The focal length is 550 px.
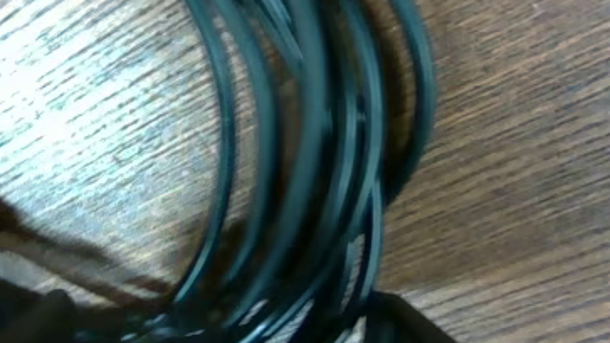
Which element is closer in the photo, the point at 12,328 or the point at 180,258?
the point at 12,328

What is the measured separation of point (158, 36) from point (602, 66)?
0.254 feet

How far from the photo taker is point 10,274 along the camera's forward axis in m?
0.12

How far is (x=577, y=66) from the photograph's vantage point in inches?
3.78

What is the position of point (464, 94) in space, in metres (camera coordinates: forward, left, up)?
(0.099, -0.027, 0.014)

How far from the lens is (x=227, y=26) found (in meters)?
0.09

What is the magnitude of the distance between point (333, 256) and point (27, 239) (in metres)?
0.07

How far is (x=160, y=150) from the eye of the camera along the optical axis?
109mm

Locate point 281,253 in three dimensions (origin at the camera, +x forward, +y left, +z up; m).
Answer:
(0.101, 0.005, -0.015)

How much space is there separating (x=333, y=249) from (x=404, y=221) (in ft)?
0.05

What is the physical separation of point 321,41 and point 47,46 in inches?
2.27

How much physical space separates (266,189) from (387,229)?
25mm

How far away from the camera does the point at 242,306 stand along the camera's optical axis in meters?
0.10

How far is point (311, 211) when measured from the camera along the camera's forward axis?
10.1cm

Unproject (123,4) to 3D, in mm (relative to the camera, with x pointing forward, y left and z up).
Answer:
(100, 35, 32)

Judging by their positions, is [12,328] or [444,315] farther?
[444,315]

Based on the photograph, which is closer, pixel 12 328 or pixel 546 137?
pixel 12 328

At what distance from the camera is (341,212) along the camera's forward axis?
0.10 metres

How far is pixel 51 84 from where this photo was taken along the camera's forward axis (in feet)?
0.35

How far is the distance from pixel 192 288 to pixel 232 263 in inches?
0.43

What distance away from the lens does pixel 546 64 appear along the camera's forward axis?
0.10 metres
